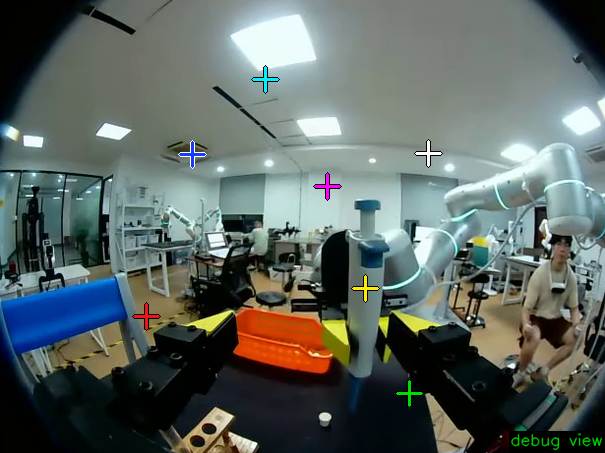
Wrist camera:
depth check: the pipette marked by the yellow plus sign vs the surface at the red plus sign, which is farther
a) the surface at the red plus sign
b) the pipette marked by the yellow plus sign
a)
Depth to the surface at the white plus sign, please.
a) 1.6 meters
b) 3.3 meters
b)
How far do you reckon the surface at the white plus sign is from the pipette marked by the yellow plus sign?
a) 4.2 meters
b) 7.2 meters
a)
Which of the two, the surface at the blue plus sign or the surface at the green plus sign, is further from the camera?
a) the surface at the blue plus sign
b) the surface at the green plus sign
a)
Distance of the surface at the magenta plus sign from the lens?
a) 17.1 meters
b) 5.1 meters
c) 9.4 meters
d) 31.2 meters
b)
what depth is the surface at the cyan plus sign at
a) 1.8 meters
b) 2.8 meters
a)
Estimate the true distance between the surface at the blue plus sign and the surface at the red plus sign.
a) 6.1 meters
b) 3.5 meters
b)
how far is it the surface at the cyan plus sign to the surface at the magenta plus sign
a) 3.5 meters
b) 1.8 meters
a)
